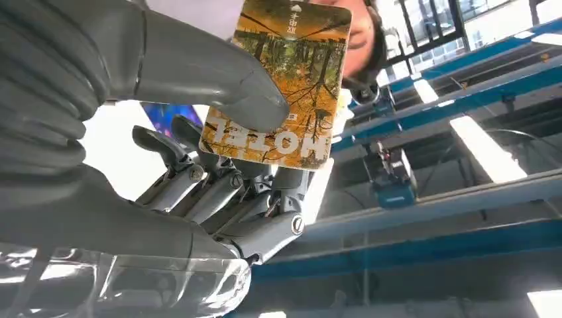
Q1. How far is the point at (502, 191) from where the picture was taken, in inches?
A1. 76.0 in.

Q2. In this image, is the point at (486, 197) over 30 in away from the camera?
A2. Yes.

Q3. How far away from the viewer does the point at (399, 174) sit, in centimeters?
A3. 202.8 cm.

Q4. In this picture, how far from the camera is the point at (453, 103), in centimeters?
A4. 375.2 cm.

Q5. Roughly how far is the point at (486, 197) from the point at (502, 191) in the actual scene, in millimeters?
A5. 102 mm.

